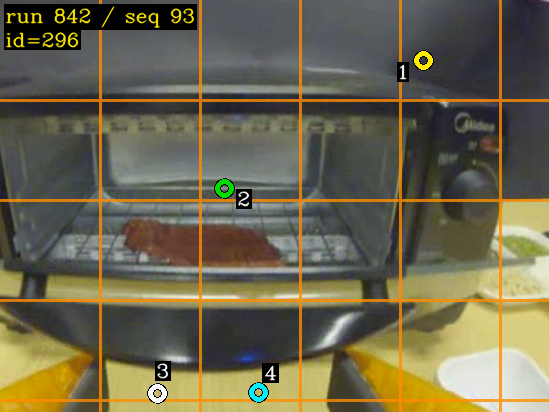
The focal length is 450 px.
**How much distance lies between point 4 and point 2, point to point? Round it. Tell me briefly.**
Close to 10 inches.

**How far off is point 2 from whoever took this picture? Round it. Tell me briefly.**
18 inches or so.

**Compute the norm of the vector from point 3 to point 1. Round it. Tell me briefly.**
approx 24 inches

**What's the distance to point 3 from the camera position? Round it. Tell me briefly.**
I'd estimate 10 inches.

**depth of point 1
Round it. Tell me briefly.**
Depth: 24 inches.

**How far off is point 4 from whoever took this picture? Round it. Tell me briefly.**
It's roughly 10 inches from the lens.

